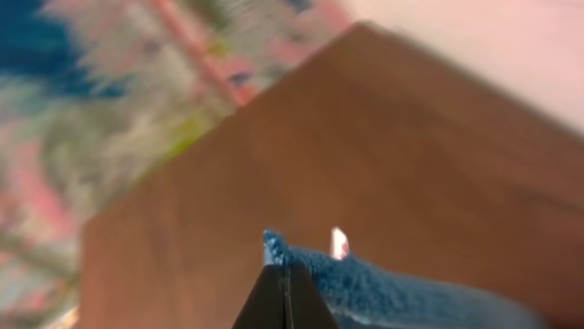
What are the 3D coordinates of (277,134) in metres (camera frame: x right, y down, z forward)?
(-0.029, -0.059, 0.726)

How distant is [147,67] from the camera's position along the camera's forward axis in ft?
3.135

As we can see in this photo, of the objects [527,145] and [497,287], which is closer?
[497,287]

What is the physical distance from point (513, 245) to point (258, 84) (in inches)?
32.04

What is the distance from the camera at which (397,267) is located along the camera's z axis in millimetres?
467

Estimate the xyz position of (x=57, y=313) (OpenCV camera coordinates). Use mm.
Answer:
(-901, 572, 1401)

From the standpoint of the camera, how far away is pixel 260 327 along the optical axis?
6.3 cm

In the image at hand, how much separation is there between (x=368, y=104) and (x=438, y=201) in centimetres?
23.2

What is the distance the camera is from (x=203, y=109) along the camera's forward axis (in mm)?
1078

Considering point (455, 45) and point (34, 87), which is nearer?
point (455, 45)

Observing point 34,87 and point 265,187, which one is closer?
point 265,187

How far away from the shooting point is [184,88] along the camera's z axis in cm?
102.3

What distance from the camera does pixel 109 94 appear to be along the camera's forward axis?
3.167 feet

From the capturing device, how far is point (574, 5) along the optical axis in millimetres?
390

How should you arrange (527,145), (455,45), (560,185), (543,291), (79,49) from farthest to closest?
(79,49) → (455,45) → (527,145) → (560,185) → (543,291)

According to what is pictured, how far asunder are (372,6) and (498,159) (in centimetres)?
47.7

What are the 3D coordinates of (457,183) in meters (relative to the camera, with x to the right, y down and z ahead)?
(0.217, 0.025, 0.495)

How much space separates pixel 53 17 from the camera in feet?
2.690

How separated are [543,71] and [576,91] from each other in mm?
46

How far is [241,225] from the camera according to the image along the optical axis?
0.630m

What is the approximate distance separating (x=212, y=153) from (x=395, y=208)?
16.74 inches

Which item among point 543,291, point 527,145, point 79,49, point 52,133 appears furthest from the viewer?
point 52,133

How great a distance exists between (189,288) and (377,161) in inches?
14.31
